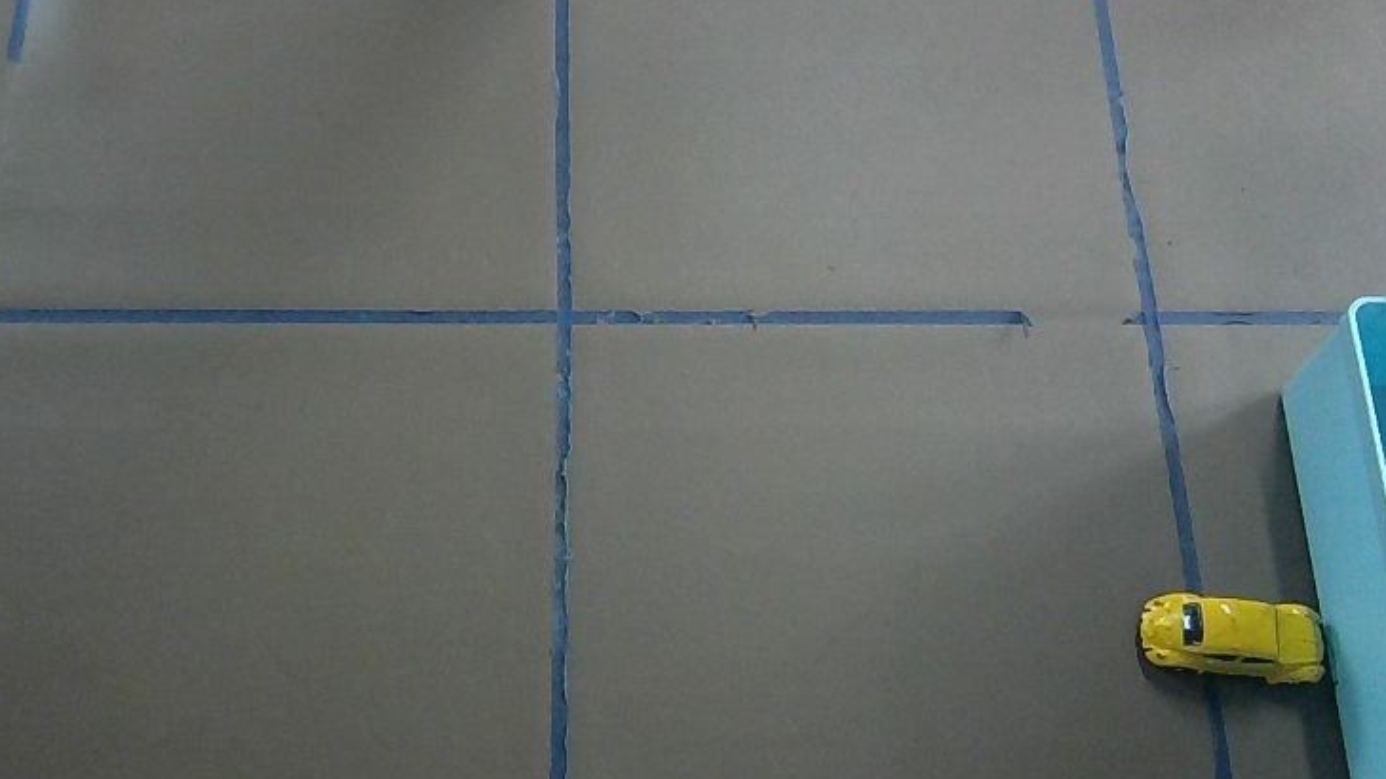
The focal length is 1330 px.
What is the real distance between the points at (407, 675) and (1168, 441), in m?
0.512
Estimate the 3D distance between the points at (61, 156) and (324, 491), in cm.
32.0
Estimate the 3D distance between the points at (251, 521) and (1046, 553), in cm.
50.6
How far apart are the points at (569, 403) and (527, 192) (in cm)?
16.5
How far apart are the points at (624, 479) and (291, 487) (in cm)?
21.4
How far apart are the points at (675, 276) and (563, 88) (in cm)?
17.7
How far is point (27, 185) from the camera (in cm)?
93.2
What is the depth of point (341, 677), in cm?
80.9
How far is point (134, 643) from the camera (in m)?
0.818
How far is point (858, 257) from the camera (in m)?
0.917
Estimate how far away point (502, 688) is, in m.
0.810
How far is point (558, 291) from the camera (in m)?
0.902
